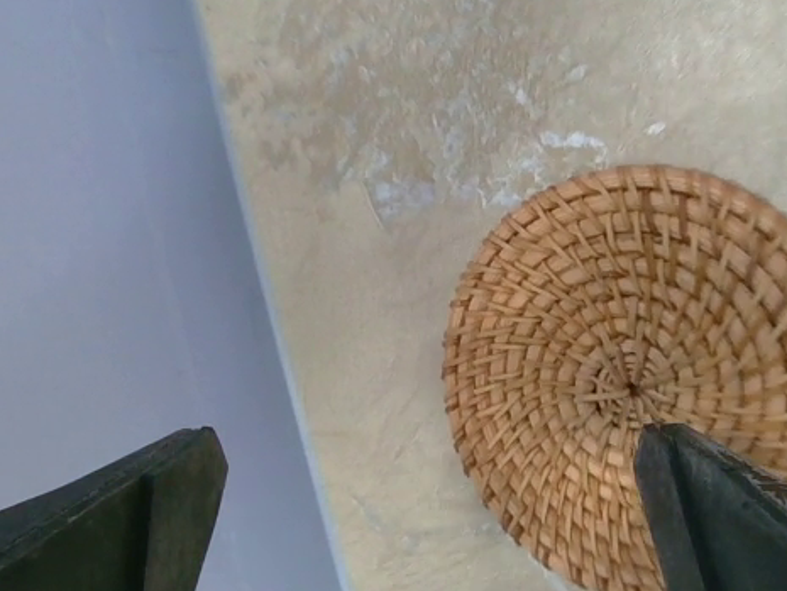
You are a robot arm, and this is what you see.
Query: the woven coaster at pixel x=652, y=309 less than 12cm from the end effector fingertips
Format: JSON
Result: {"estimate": true}
